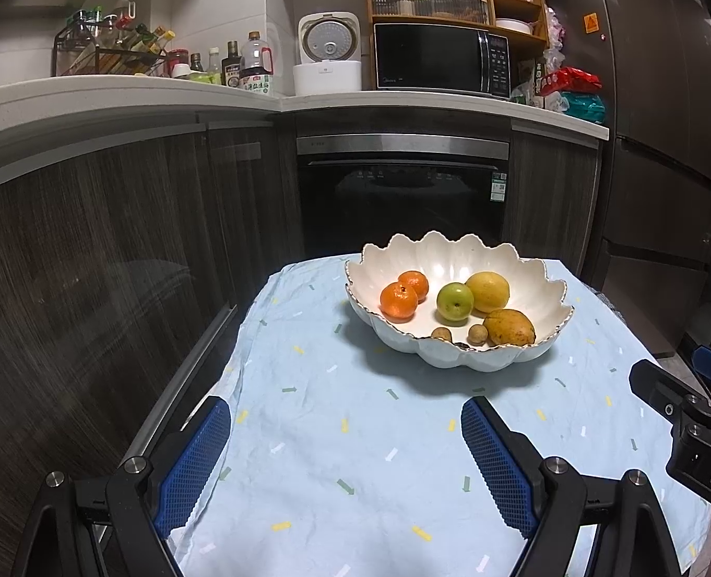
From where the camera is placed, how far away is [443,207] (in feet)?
2.84

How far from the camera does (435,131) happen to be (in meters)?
0.76

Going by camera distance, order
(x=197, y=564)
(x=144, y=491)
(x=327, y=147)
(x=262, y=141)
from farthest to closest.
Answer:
(x=327, y=147) → (x=262, y=141) → (x=197, y=564) → (x=144, y=491)

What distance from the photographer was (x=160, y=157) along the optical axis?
333 millimetres

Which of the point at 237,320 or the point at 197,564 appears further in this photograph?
the point at 237,320

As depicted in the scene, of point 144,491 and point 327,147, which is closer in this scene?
point 144,491

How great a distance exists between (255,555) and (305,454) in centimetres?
9.7

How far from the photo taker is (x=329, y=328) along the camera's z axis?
39.2 centimetres

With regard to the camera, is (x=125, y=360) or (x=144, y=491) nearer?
(x=144, y=491)

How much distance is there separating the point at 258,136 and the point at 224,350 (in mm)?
482

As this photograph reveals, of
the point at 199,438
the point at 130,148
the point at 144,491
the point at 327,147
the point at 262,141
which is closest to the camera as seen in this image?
the point at 144,491

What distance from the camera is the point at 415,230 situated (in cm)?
90.8

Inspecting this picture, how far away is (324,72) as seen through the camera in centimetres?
89.5

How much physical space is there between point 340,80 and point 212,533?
3.784ft

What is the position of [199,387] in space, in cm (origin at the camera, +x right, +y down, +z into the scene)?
(-23.3, 14.5, 42.2)

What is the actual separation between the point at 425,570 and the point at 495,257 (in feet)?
1.41

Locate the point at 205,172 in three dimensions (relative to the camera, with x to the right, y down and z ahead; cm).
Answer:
(-23.7, -19.0, 45.3)

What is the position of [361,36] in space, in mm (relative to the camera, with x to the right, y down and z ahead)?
(34, -1032, 1010)

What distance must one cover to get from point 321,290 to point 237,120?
1.283ft

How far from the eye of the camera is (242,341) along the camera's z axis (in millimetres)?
365

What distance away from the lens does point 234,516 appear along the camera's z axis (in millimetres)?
179

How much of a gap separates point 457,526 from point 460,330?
0.784ft

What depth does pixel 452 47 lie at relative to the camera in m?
0.78
